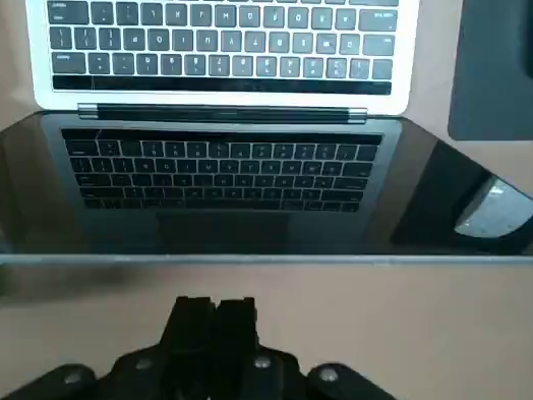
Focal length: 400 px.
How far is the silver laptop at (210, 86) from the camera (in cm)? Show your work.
True size ≈ 30.6 cm
Edge pixels: (34, 86), (409, 86)
Size in the image = 409 − 34 = 375 px
Distance from the camera = focal length × true size ÷ size in the image = 400 × 30.6 ÷ 375 = 32.6 cm
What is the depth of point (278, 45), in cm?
31.3
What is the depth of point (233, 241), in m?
0.148
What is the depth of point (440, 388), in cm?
40.6
